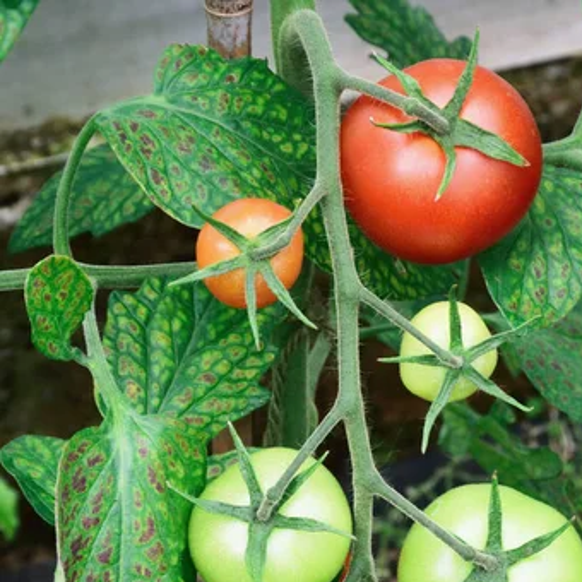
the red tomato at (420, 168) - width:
5.5 cm
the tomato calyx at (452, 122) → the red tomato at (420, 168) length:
1.5 cm
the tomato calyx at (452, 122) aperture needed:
4.5 cm
